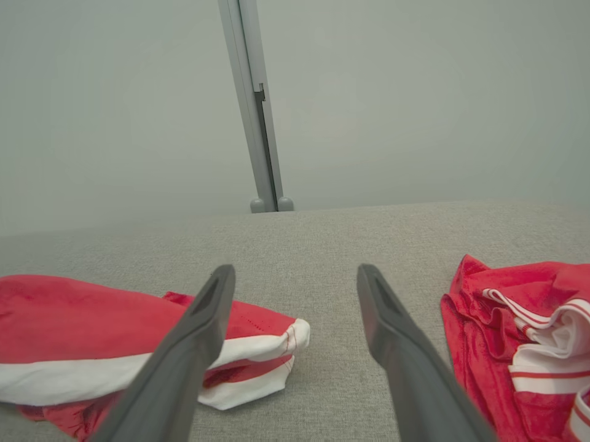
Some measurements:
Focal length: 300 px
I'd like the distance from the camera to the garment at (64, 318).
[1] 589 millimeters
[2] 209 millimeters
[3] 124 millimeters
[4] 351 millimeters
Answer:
2
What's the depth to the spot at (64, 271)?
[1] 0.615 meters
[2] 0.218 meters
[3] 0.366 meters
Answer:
3
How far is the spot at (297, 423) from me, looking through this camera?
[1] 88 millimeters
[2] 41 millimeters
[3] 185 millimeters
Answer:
3
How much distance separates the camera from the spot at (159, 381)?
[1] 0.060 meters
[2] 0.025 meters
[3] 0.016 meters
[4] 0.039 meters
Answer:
1
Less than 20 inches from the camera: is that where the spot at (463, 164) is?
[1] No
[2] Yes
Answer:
1
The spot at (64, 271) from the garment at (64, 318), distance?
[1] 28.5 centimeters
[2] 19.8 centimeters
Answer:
2
